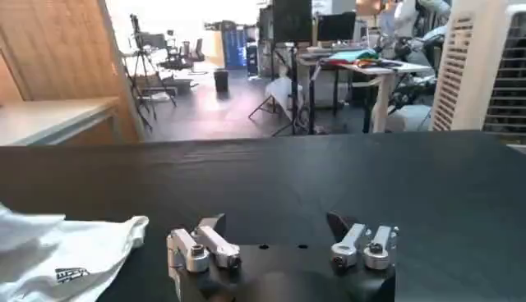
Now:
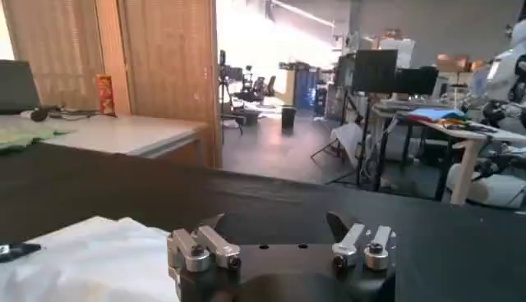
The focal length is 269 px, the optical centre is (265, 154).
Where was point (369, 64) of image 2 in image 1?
[286, 13]
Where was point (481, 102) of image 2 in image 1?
[392, 40]
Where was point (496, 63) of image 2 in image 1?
[400, 1]
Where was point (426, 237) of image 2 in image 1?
[324, 166]
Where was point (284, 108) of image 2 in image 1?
[216, 72]
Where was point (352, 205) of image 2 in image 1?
[259, 151]
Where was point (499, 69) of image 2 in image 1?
[403, 7]
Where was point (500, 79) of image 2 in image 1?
[405, 16]
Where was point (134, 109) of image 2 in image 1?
[26, 95]
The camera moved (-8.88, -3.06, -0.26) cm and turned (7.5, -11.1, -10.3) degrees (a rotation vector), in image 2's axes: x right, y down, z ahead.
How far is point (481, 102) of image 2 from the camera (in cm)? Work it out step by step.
Match in image 1: (392, 40)
Lens distortion: small
Corrected for the turn = (392, 40) rotated by (-7.5, 11.1, 10.3) degrees = (473, 99)
Disparity in x = 473 - 481 = -8 px, too small to triangulate
Depth ≈ 264.9 cm
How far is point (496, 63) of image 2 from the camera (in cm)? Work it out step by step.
Match in image 1: (400, 1)
Lens distortion: small
Corrected for the turn = (400, 1) rotated by (-7.5, 11.1, 10.3) degrees = (487, 60)
Disparity in x = 487 - 496 = -9 px, too small to triangulate
Depth ≈ 240.6 cm
